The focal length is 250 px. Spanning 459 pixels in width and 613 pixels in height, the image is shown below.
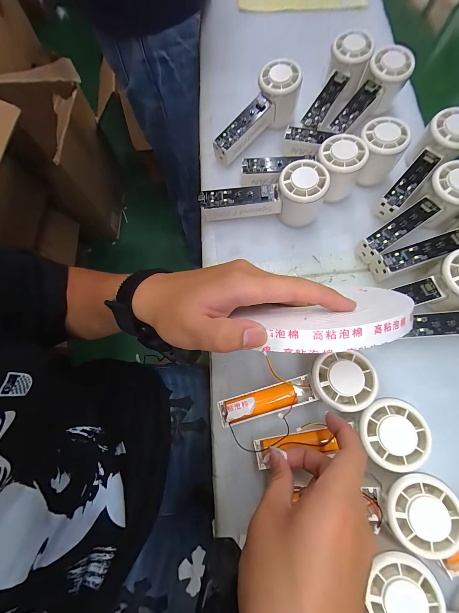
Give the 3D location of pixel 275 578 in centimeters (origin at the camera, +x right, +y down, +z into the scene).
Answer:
(2.6, 15.2, 14.1)

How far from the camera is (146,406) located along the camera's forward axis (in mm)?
417

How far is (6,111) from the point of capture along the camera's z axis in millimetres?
502

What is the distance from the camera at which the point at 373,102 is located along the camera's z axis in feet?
1.190

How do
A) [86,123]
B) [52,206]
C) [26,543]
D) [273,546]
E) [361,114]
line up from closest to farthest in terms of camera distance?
[273,546] < [26,543] < [361,114] < [52,206] < [86,123]

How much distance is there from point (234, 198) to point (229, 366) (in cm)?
20.5

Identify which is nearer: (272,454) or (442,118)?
(272,454)

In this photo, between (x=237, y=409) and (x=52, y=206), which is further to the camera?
(x=52, y=206)

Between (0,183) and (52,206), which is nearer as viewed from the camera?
(0,183)

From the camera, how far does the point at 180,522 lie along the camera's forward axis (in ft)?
1.296

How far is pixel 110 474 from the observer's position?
1.019 feet

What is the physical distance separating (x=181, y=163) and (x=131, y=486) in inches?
25.59

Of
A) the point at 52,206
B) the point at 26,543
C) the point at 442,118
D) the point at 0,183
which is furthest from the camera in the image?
the point at 52,206

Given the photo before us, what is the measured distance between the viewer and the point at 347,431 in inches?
7.55

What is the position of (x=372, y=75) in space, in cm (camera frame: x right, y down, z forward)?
(20.1, -32.5, 35.4)

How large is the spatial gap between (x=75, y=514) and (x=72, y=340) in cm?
18.8

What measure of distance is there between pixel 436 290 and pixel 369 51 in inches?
13.73

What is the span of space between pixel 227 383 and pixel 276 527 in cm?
14.7

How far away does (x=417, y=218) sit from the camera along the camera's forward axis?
29.9cm

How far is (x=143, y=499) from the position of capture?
0.369m

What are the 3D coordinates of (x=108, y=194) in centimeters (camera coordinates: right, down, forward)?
(-56.0, -51.6, 116.7)

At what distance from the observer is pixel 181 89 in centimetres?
49.0

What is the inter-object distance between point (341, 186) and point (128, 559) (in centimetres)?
59.6
